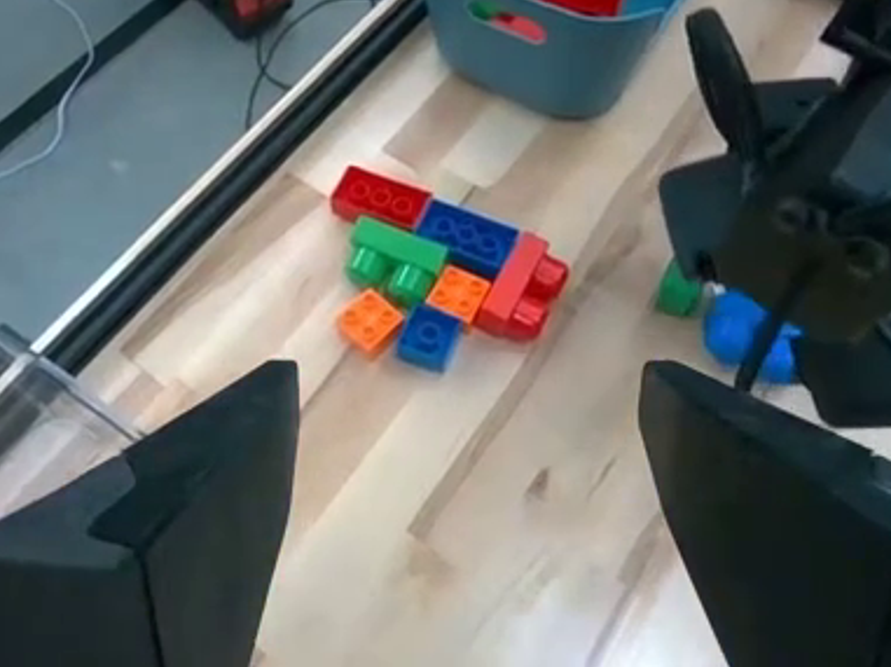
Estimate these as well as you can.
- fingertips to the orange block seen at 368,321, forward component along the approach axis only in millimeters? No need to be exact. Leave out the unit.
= 337
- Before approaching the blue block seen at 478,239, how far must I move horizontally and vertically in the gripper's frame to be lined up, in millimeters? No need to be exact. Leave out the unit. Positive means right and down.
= [37, 104]
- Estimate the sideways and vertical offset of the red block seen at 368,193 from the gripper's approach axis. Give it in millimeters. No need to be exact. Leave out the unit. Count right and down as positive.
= [-36, 80]
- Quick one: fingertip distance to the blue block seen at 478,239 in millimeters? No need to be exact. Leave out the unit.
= 392
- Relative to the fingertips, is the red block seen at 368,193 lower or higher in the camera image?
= higher
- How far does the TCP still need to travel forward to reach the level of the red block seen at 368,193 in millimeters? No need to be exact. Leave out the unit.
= 406
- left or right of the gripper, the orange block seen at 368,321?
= left
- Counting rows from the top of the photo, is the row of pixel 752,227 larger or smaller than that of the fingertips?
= smaller
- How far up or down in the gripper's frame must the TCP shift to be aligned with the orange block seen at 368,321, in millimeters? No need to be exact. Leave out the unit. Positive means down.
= 145
